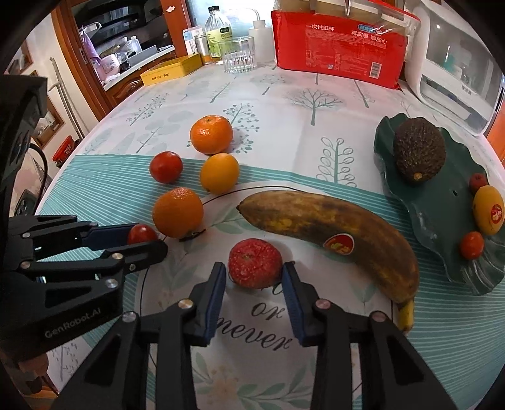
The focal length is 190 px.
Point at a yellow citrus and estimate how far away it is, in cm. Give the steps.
Pixel: (219, 172)
Endpoints: (205, 190), (234, 157)
Size in pixels = √((234 - 205)² + (190 - 157)²) = 44 px
Real size ≈ 3.6 cm
Distance = focal length × real size / size in pixels = 190 × 3.6 / 44 = 15.5 cm
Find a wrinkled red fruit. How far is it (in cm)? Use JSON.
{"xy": [255, 262], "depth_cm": 10.7}
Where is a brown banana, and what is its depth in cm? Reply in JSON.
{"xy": [331, 227], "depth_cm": 11.0}
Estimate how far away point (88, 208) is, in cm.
18.9
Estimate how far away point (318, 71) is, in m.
0.309
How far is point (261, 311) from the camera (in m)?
0.117
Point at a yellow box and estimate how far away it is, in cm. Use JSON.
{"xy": [172, 70], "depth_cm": 38.6}
